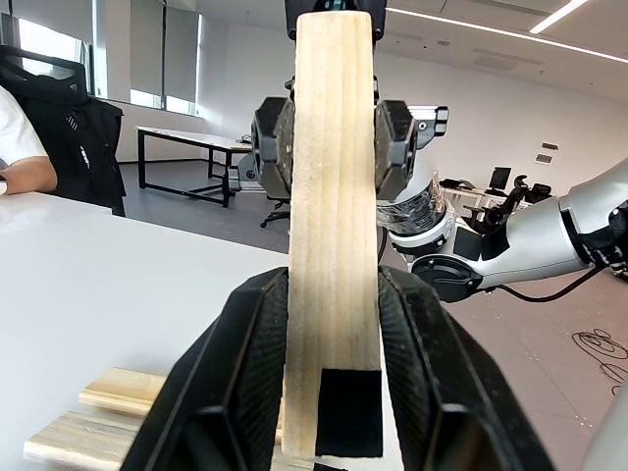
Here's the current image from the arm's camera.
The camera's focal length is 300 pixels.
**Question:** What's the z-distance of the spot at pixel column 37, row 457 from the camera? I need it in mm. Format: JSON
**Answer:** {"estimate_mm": 211}

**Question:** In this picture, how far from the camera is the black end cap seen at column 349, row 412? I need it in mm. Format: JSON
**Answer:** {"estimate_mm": 86}

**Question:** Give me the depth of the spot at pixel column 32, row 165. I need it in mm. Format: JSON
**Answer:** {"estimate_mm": 766}

